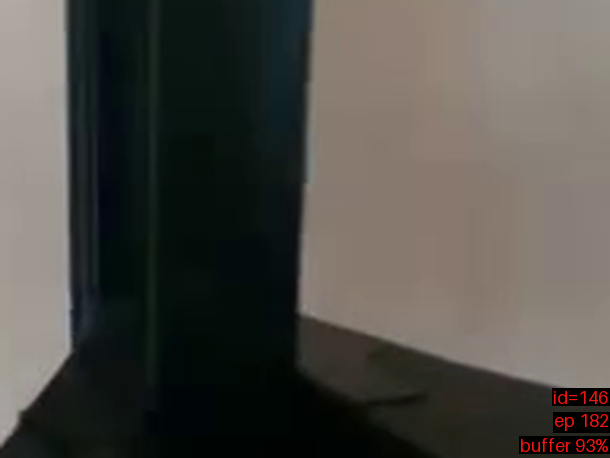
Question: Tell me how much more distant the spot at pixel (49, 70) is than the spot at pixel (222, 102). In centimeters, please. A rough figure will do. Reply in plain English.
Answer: Around 7 cm, I think.

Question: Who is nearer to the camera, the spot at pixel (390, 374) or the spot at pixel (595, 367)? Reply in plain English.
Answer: The spot at pixel (390, 374) is nearer.

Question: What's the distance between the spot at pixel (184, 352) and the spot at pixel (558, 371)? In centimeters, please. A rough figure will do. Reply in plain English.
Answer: Around 9 cm.

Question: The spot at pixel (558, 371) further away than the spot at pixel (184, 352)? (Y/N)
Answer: Y

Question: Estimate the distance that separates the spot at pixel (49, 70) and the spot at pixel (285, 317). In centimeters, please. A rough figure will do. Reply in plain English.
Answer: Estimated: 8 cm.

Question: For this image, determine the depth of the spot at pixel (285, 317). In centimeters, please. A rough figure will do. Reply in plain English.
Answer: That's 8 cm.

